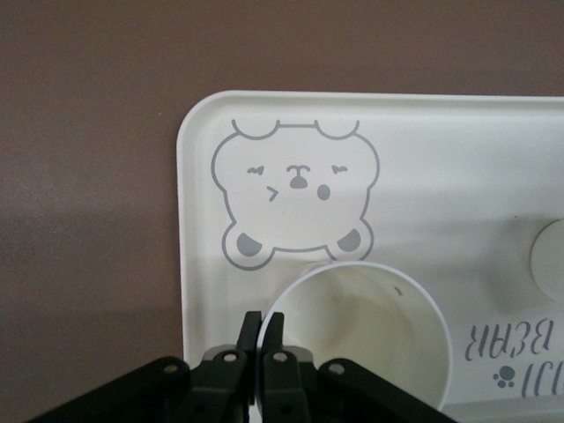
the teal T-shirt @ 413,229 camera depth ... Not in the image.
